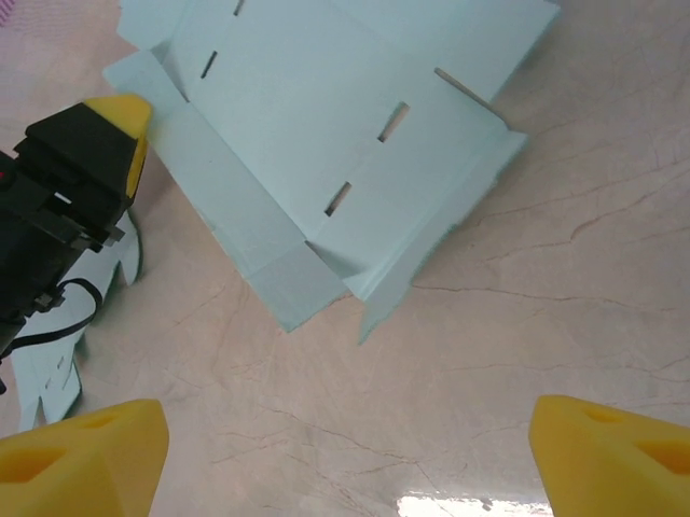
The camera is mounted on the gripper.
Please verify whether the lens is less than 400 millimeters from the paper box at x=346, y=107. yes
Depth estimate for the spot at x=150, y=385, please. Roughly 332 millimeters.
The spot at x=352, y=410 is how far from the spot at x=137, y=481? Estimated: 143 millimeters.
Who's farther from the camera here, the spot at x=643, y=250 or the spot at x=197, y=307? The spot at x=197, y=307 is the farther one.
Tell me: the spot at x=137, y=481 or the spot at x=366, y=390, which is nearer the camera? Should be the spot at x=137, y=481.
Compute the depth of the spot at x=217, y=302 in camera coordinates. 280 millimeters from the camera.
